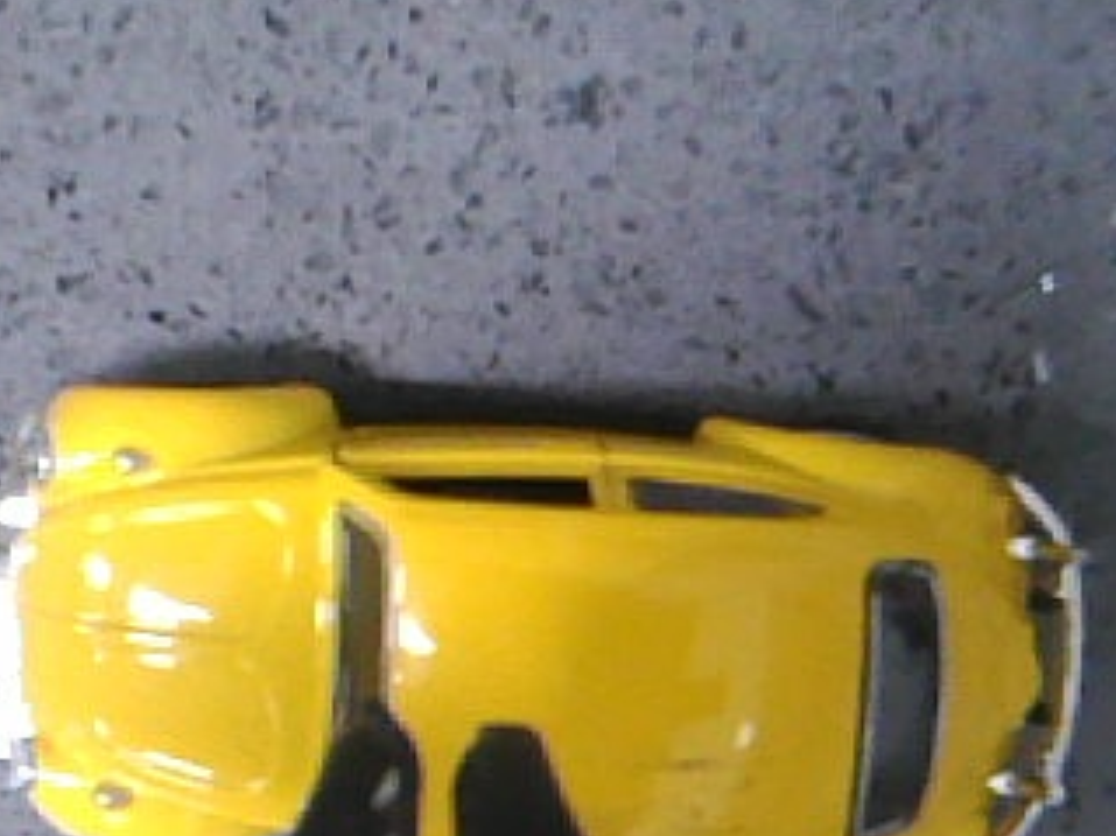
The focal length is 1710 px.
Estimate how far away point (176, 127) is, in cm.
18.8
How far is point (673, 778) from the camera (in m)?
0.154
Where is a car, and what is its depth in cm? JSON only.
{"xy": [785, 648], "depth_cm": 15.5}
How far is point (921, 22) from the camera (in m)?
0.187
